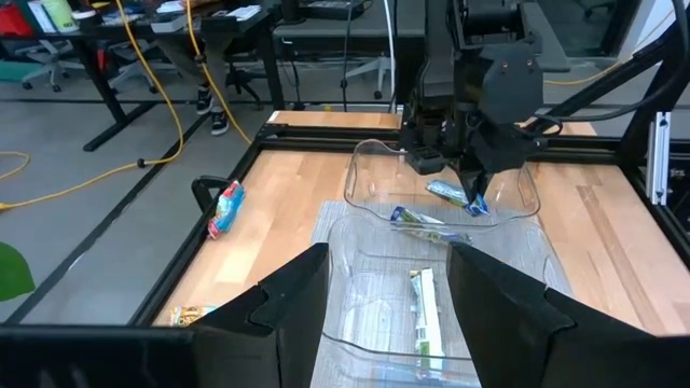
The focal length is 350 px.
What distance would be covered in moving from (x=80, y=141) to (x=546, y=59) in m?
3.327

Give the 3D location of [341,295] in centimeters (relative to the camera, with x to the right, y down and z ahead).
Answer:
(-1.0, 13.9, 49.2)

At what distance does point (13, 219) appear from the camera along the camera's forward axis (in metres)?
2.129

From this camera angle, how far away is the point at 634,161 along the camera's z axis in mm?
644

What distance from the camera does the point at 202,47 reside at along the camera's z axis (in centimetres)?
198.1

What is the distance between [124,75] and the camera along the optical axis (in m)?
3.593

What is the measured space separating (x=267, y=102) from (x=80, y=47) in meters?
1.376

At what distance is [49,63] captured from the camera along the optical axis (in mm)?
3887

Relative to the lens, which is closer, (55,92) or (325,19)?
(325,19)

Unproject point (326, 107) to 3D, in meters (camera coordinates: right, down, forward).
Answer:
(-0.185, -0.757, 2.923)

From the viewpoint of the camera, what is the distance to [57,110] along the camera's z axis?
3334 mm

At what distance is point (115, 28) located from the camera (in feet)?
6.432

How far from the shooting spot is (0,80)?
405.2cm

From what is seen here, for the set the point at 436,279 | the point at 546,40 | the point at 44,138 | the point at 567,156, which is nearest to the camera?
the point at 436,279

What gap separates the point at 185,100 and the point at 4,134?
5.032 feet

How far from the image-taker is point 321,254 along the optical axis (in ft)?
0.305

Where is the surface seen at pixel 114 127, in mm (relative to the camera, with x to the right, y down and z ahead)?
(-1958, -586, 2897)

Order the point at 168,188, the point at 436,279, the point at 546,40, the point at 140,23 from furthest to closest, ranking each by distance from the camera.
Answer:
the point at 168,188, the point at 140,23, the point at 546,40, the point at 436,279

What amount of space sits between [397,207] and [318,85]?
9.592 ft

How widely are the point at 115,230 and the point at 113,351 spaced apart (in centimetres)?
233.9

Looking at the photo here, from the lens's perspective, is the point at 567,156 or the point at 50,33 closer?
the point at 567,156

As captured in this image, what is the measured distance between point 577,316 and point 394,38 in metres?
0.970

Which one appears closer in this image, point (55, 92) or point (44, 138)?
point (44, 138)
